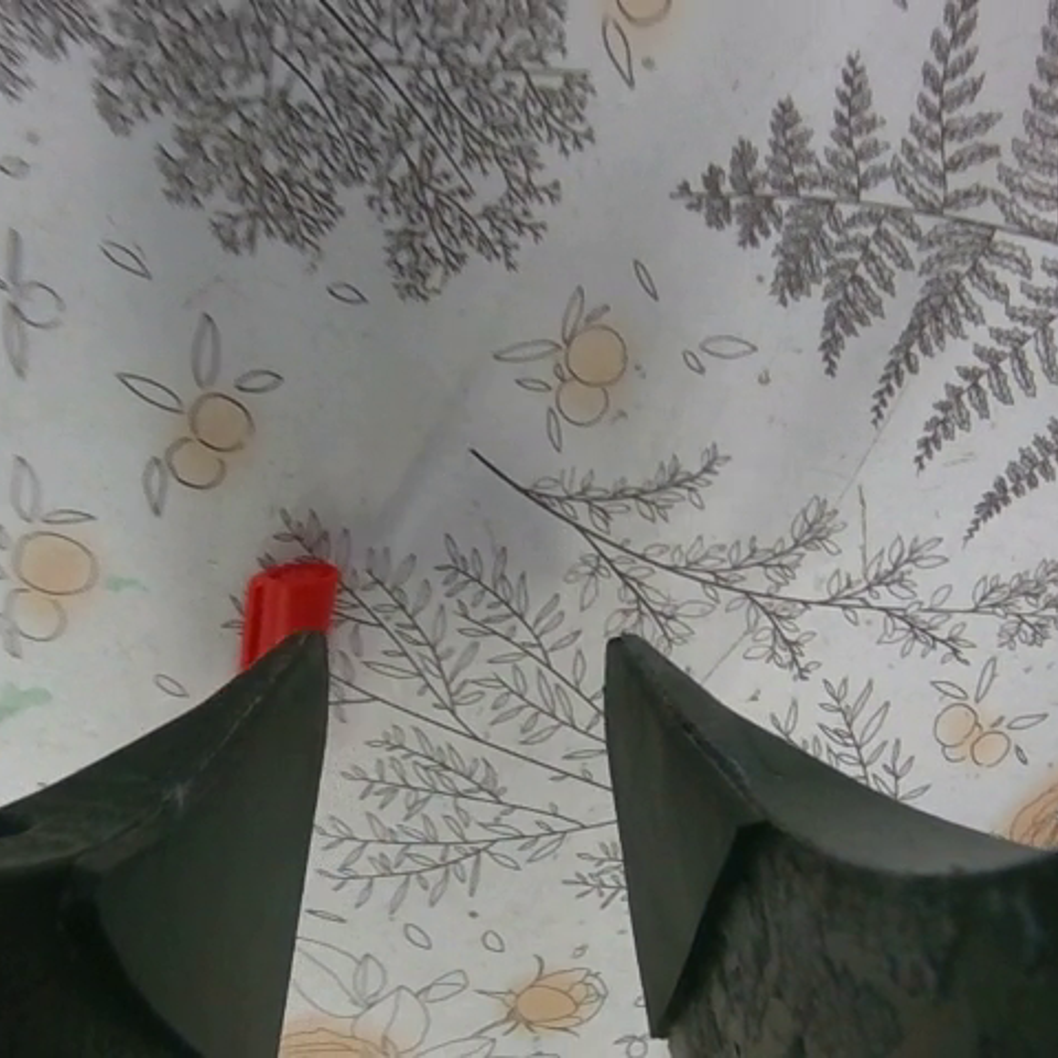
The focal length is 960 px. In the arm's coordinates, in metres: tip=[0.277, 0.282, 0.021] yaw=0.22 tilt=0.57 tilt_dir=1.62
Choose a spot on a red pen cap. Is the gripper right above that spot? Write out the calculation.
Red pen cap: pixel (294, 589)
Where the gripper would land: (453, 607)
Offset right in the image ≈ -0.026 m
Offset up in the image ≈ 0.007 m
Image right, in the arm's axes = (cos(yaw), sin(yaw)) = (cos(0.22), sin(0.22)) = (0.976, 0.218)
Image up, in the arm's axes = (-sin(yaw), cos(yaw)) = (-0.218, 0.976)
Move = offset right × image right + offset up × image up = -0.026 × (0.976, 0.218) + 0.007 × (-0.218, 0.976) = (-0.027, 0.001) m
Target = tip + move = (0.277, 0.282) + (-0.027, 0.001) = (0.250, 0.283) m
Distance to move = √((-0.027)² + 0.001²) = 0.027 m
Lined up (within 0.02 m)? 0.027 ≥ 0.02, so no
